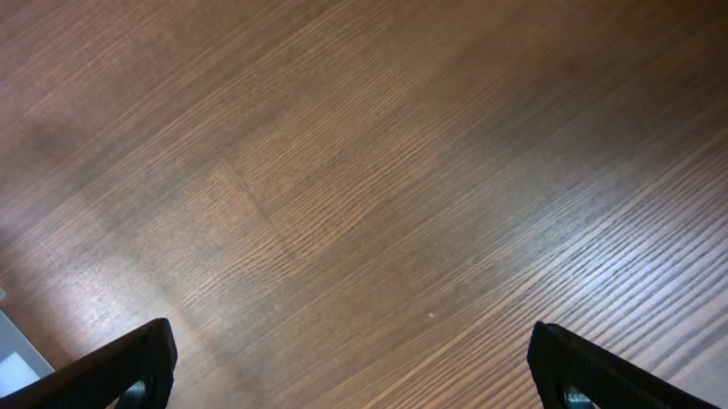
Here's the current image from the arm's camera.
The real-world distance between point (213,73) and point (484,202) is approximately 22.6 cm.
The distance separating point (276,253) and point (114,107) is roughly 16.2 cm.
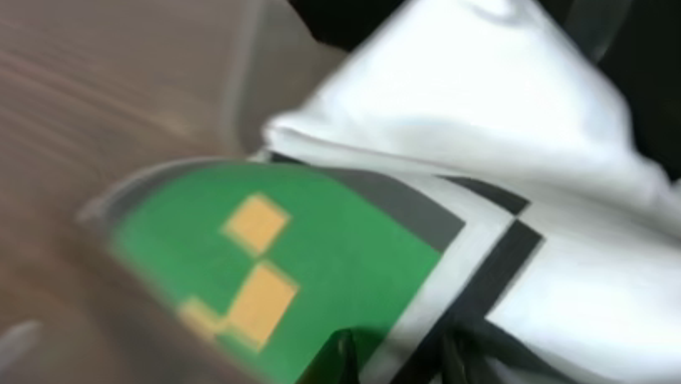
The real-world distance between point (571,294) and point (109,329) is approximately 27.6 cm.
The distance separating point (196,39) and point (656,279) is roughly 19.7 cm.
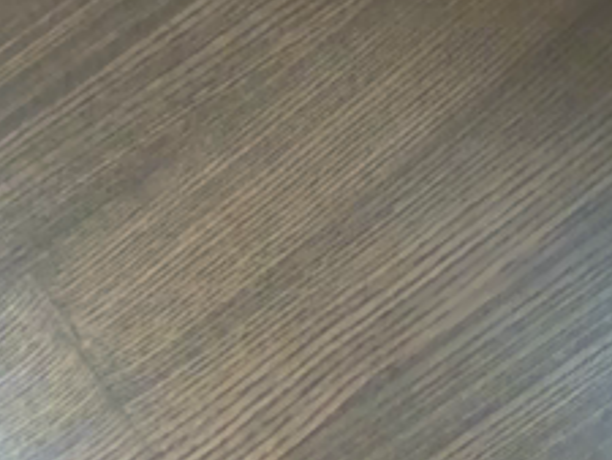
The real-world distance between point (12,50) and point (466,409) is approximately 19.8 cm.
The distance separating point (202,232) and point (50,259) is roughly 5.3 cm.
